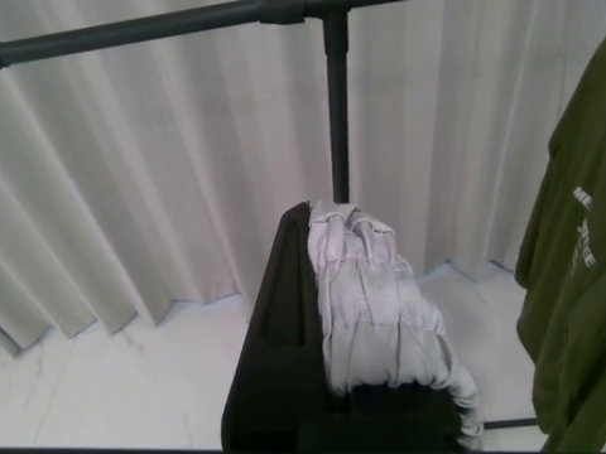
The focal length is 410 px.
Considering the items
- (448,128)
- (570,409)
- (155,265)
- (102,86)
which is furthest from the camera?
(155,265)

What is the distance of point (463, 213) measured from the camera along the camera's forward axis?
1.41 m

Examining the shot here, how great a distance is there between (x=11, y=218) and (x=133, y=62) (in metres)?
0.65

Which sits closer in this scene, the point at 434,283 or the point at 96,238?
the point at 96,238

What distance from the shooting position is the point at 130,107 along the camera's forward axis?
3.415ft

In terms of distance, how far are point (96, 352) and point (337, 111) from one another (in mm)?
1436

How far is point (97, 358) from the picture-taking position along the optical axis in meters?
1.44

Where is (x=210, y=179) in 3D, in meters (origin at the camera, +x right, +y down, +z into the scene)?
(-0.275, -0.139, 1.197)

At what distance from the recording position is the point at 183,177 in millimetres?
1208

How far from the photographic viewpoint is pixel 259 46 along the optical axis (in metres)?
1.00

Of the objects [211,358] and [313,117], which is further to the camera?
[211,358]

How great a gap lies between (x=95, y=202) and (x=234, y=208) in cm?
41.6

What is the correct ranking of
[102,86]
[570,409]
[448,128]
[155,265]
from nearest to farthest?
[570,409] < [102,86] < [448,128] < [155,265]

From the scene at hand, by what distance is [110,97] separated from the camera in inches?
39.83

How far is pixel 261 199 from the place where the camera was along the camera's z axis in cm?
132.4

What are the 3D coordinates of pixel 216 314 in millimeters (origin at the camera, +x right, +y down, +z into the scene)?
(-332, 336, 1548)

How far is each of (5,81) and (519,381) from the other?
159.5 cm

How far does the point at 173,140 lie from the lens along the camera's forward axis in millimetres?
1126

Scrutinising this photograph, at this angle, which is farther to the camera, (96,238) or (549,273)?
(96,238)

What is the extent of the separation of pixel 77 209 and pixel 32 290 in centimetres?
40.9

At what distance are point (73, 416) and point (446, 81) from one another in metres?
1.51

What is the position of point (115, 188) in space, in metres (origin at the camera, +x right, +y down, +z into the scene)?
(-0.570, -0.117, 1.212)

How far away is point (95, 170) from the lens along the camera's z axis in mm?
1147
